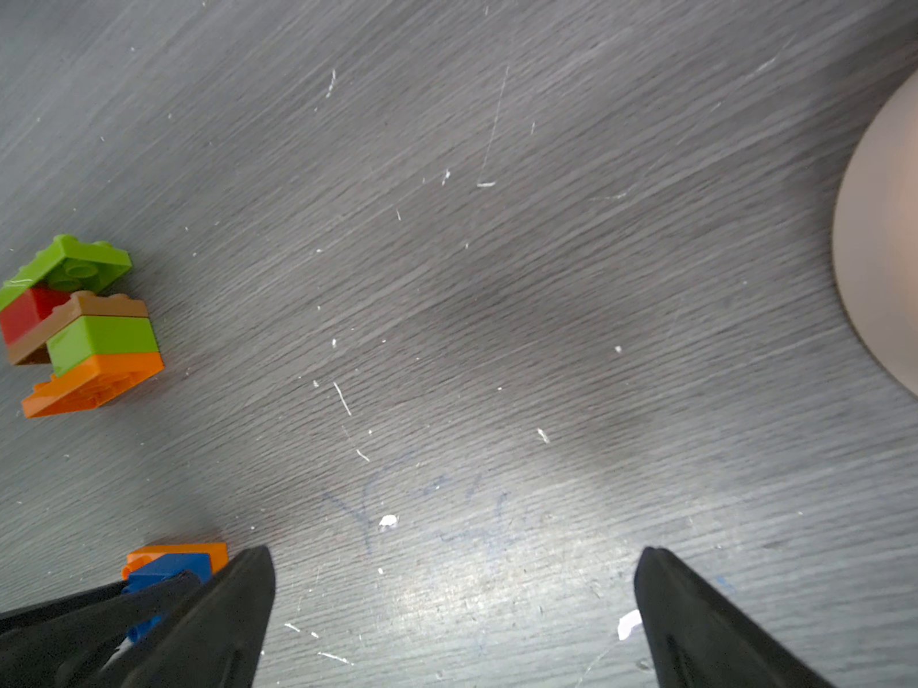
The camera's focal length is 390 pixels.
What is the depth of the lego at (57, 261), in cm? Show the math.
True size: about 2.6 cm
Edges: (53, 241), (63, 291)
Size in pixels = sqrt((63 - 53)^2 + (291 - 241)^2) = 51 px
Depth = focal length * true size / size in pixels = 390 * 2.6 / 51 = 19.9 cm
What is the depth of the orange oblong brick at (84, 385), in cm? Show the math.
True size: about 7.2 cm
Edges: (25, 416), (151, 352)
Size in pixels = sqrt((151 - 25)^2 + (416 - 352)^2) = 141 px
Depth = focal length * true size / size in pixels = 390 * 7.2 / 141 = 19.9 cm
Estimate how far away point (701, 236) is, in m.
0.13
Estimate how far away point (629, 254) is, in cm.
14.1
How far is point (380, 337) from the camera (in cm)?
17.4
